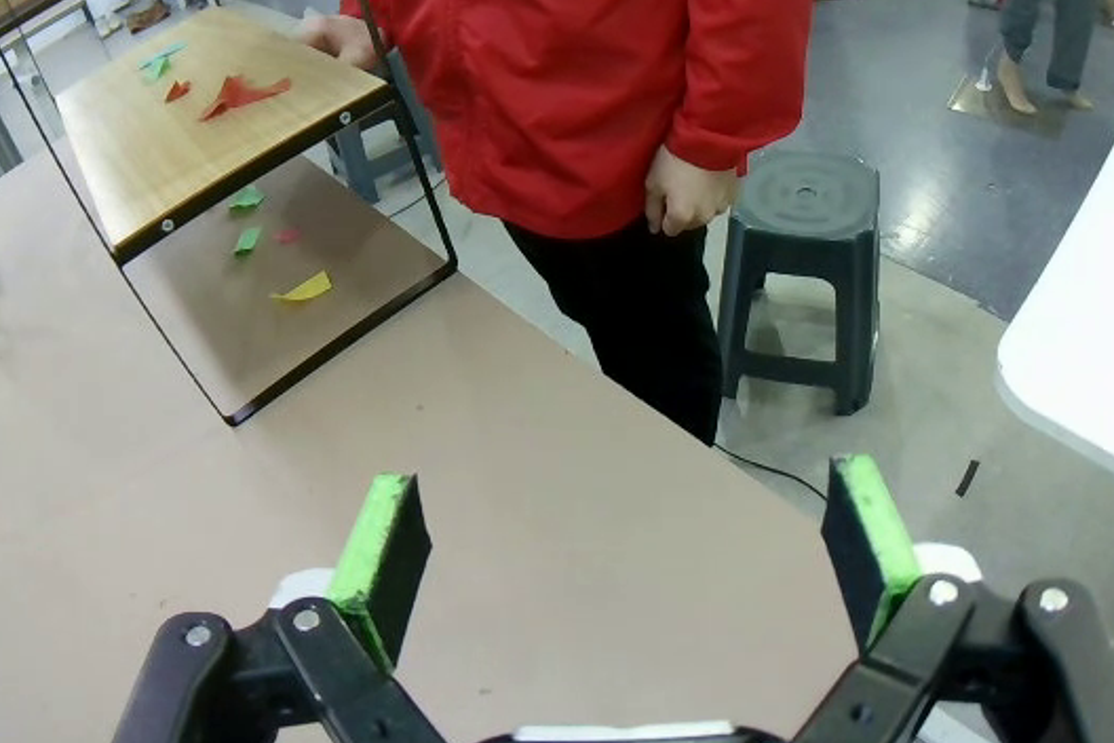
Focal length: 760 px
Need depth of the dark stool at pixel (x=804, y=216) from the camera.
[A] 0.61 m [B] 1.27 m
[B] 1.27 m
Do you know how wide the dark stool at pixel (x=804, y=216) is?
[A] 0.29 m [B] 0.16 m
[A] 0.29 m
How long is the dark stool at pixel (x=804, y=216) physically?
[A] 0.44 m [B] 0.75 m
[A] 0.44 m
